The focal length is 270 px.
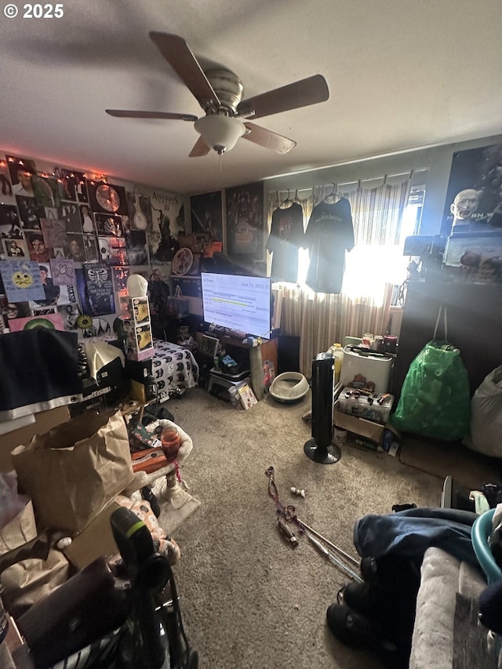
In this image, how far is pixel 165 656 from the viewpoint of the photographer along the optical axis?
2.10 feet

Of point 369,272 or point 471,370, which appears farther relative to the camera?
point 369,272

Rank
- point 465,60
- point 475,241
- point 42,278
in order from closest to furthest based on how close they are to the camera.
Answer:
point 465,60 → point 475,241 → point 42,278

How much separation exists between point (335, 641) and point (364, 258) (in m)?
2.54

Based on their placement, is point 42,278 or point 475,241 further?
point 42,278

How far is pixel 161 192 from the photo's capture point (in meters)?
3.38

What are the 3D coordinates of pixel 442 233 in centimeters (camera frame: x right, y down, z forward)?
(152, -80, 216)

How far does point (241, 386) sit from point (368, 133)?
226 centimetres

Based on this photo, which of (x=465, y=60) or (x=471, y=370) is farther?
(x=471, y=370)

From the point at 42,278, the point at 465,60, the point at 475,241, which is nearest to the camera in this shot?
the point at 465,60

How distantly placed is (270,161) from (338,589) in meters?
2.88

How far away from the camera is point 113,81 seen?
49.3 inches

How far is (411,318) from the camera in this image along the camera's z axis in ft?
6.75

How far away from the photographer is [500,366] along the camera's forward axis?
1.75m

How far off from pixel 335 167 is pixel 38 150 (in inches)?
98.3

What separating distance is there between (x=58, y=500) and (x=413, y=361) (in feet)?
7.22

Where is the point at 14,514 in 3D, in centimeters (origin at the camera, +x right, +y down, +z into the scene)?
(-83, 64, 96)

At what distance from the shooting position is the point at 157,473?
4.36ft

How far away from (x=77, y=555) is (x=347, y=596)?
106cm

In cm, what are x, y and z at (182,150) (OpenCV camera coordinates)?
(-52, -141, 208)

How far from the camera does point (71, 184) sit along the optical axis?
102 inches

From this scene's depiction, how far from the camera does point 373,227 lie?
95.7 inches

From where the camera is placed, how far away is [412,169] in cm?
220
